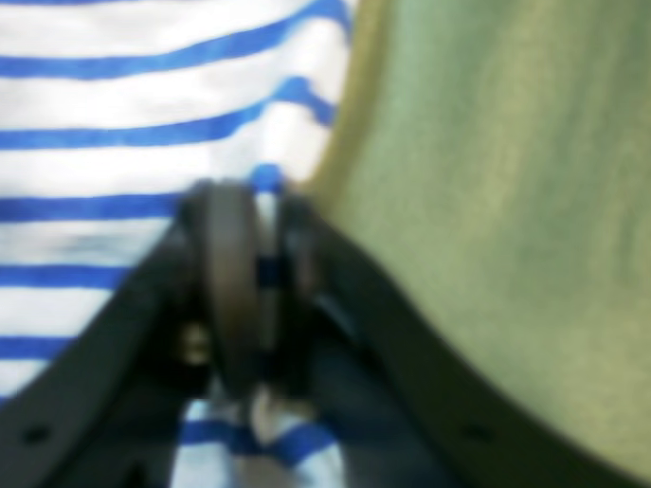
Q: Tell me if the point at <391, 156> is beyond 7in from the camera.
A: no
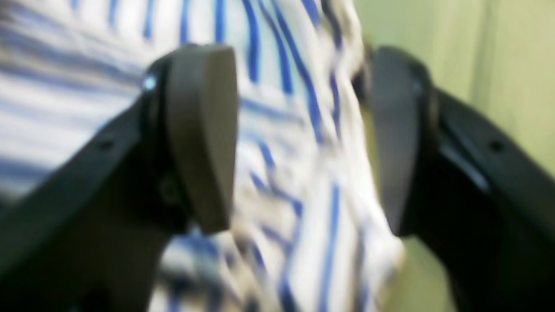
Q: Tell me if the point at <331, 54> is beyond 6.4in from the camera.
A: yes
